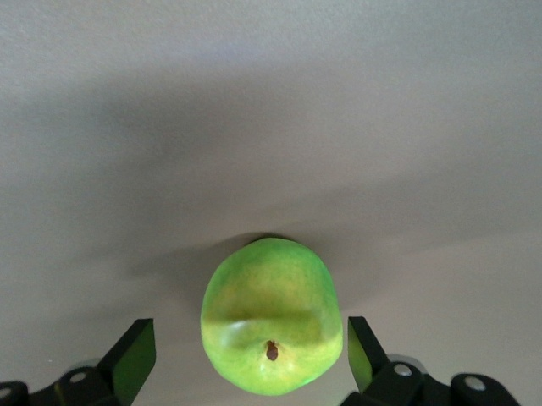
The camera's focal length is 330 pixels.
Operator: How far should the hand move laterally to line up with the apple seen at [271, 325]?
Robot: Right: 1cm.
